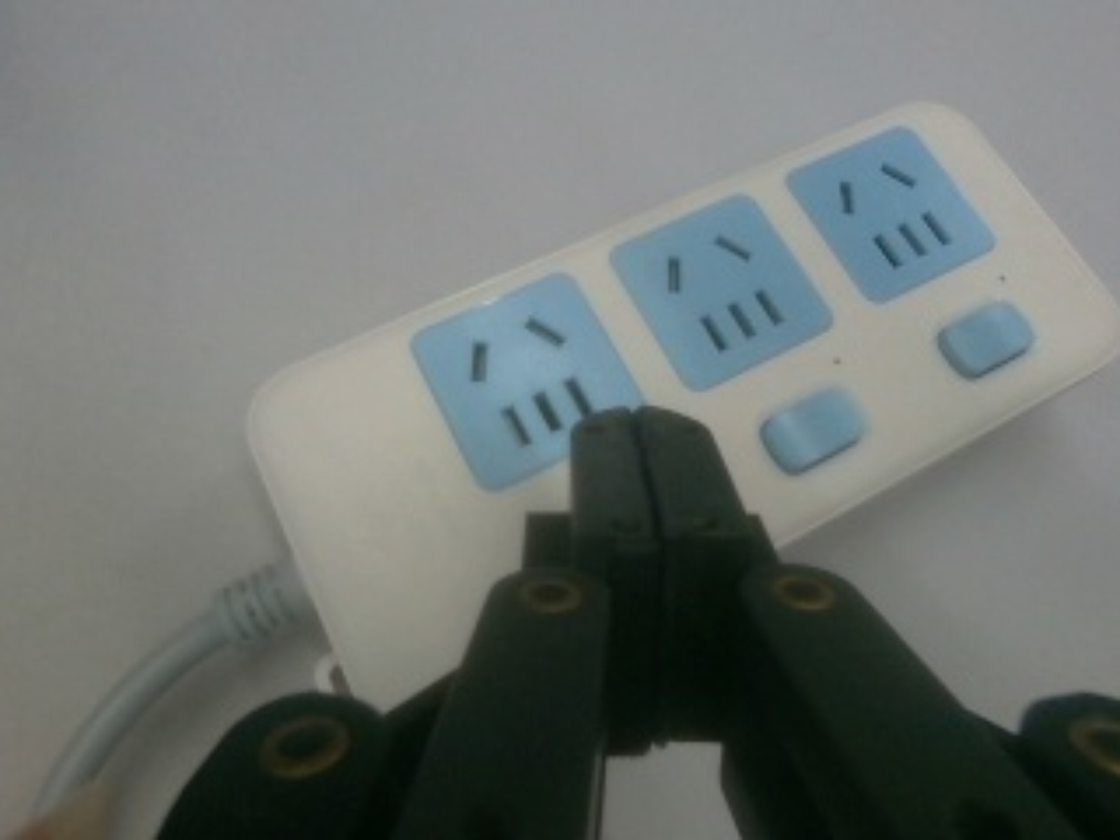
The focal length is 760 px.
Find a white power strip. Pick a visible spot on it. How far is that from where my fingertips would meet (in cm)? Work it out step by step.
Where the fingertips would meet: at (626, 464), depth ≈ 11.2 cm
White power strip: at (701, 369), depth ≈ 14.3 cm
Ahead = object depth − fingertip depth = 14.3 − 11.2 = 3.1 cm
Right of the fingertips ≈ 1.7 cm
Down from the fingertips ≈ -1.6 cm
Total distance = √(ahead² + right² + down²) = √(3.1² + 1.7² + (-1.6)²) = 3.9 cm
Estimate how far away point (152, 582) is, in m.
0.154
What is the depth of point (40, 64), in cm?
19.2
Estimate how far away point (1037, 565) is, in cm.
16.7
